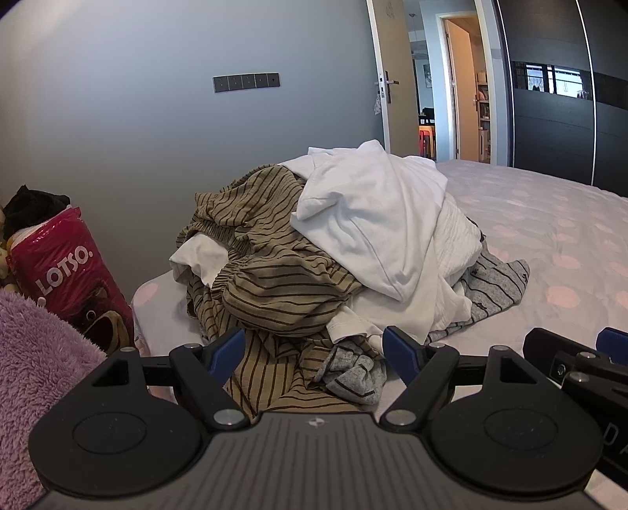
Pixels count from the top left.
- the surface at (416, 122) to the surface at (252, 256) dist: 2.56 metres
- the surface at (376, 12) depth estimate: 1.61 metres
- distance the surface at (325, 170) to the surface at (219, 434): 0.39 metres
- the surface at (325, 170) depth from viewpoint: 0.41 metres
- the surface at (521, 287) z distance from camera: 0.39 metres
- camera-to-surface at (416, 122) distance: 2.37 metres
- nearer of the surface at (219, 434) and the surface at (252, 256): the surface at (219, 434)
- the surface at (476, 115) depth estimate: 3.28 metres
